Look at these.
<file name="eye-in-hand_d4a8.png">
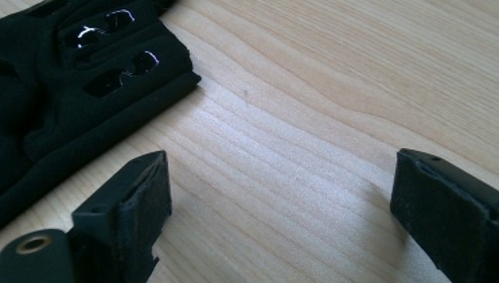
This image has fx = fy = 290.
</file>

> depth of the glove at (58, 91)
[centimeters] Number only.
11.4
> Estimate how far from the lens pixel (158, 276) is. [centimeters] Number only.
9.3
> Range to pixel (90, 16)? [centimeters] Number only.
13.6
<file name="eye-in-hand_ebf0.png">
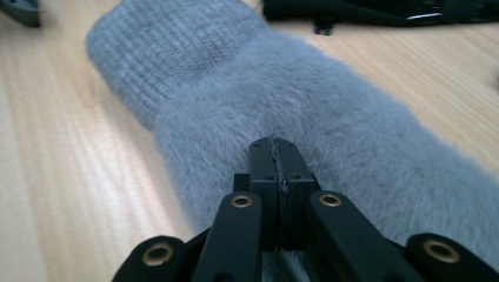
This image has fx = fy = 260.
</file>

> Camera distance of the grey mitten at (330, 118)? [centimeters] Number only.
11.2
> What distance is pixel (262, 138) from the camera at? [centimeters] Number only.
10.8
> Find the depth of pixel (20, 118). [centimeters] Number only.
13.5
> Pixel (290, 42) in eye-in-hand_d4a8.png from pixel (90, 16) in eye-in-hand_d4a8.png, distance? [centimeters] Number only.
9.4
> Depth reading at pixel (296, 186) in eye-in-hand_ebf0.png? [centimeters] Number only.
7.6
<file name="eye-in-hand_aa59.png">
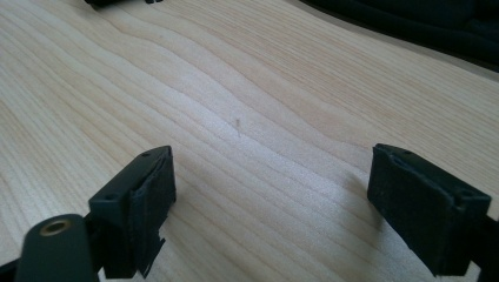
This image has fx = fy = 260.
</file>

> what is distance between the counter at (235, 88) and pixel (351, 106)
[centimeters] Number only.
5.8
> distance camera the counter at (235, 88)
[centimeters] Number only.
13.1
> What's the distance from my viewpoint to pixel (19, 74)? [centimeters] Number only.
13.5
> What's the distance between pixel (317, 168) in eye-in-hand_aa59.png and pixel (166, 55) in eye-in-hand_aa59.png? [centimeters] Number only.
10.1
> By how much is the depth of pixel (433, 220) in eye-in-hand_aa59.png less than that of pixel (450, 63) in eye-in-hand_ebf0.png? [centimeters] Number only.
8.8
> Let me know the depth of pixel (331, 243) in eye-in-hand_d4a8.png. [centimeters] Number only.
9.7
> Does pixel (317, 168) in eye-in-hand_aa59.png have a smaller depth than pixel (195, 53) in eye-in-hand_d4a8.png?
yes
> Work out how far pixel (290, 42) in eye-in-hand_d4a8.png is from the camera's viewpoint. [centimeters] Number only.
14.4
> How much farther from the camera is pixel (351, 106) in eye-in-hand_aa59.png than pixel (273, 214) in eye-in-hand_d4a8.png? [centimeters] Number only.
2.3
